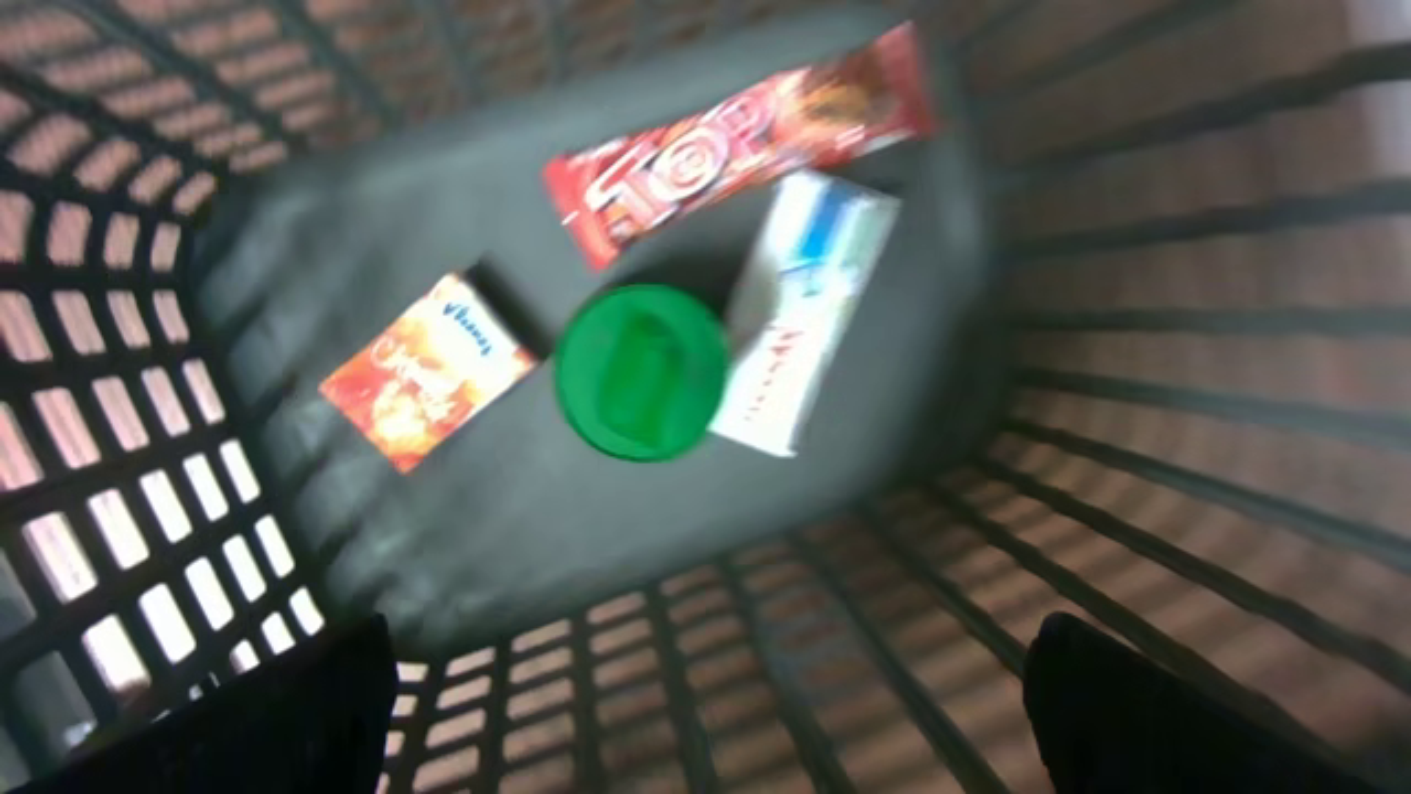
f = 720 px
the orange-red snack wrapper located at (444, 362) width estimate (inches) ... 1.9
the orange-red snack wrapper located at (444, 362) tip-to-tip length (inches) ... 2.8
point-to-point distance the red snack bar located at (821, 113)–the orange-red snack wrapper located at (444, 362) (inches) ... 7.8
